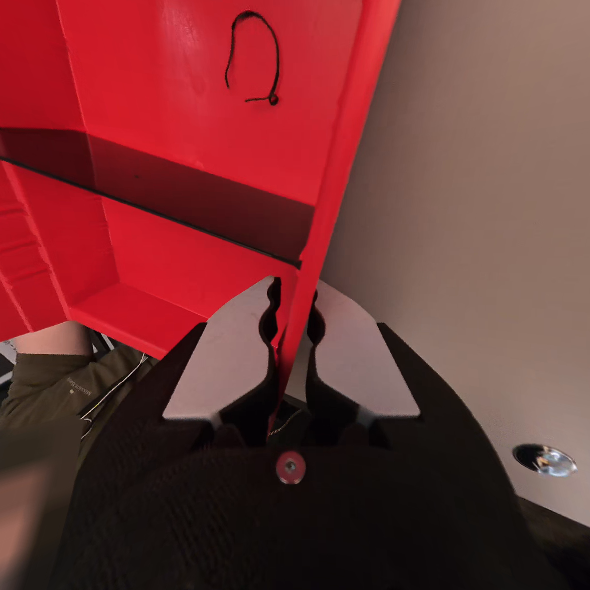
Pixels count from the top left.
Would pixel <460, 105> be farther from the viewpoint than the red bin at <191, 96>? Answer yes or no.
No.
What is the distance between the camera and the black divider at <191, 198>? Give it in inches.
4.9
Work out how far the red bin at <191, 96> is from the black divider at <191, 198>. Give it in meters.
0.064
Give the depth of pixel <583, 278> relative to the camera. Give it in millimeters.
127
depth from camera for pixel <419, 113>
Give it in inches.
4.9
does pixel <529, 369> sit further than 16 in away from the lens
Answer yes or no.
No.
